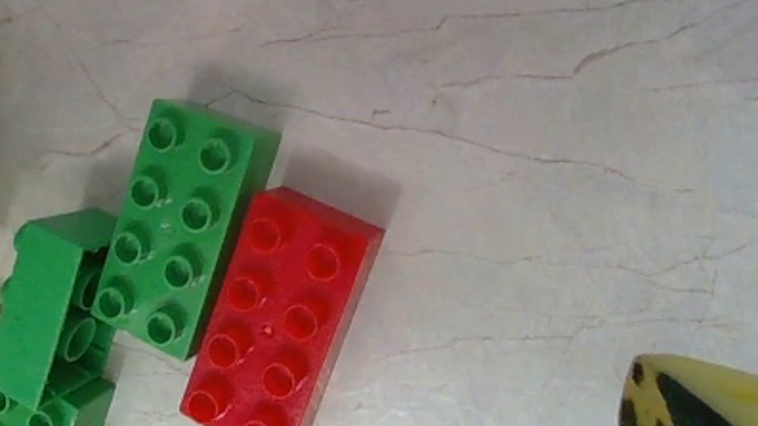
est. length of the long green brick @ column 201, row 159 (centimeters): 6.2
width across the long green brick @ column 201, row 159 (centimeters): 3.2
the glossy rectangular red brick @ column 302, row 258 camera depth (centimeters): 18.5
